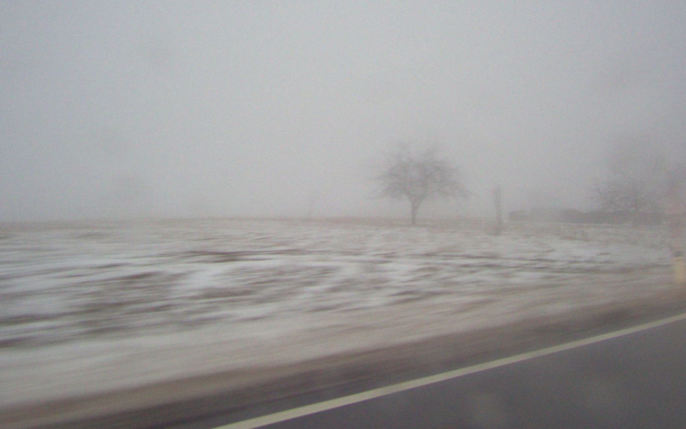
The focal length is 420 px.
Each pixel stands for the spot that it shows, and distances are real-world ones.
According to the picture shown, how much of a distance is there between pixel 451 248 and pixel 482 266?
280cm

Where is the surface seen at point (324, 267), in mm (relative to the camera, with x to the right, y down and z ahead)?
(-451, 1234, 10221)

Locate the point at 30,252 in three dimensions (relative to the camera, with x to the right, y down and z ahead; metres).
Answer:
(-8.62, 1.02, 11.42)

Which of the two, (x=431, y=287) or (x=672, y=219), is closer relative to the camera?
(x=431, y=287)

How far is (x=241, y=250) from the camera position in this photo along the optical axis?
13.5m

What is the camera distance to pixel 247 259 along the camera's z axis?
11.4 meters

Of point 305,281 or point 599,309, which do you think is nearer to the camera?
point 599,309

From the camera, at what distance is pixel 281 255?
12354mm

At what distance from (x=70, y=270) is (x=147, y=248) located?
178 inches

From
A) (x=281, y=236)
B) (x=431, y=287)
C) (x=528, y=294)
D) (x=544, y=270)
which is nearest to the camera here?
(x=528, y=294)

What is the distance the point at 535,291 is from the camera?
8.00 meters

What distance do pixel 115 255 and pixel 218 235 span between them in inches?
315

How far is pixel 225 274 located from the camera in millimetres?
9077

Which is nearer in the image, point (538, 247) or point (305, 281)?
point (305, 281)

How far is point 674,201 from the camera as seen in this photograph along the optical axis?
915cm

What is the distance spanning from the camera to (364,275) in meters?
9.11

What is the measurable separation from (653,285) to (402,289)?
518cm

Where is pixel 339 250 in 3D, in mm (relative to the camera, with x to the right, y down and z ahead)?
(-110, 1134, 13770)

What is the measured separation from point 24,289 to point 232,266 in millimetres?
4010

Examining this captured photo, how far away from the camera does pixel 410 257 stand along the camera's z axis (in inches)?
509

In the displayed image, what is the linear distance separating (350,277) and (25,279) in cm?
618

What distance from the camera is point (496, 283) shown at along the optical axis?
28.8 ft

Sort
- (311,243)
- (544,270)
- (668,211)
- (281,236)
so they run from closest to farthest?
(668,211) < (544,270) < (311,243) < (281,236)
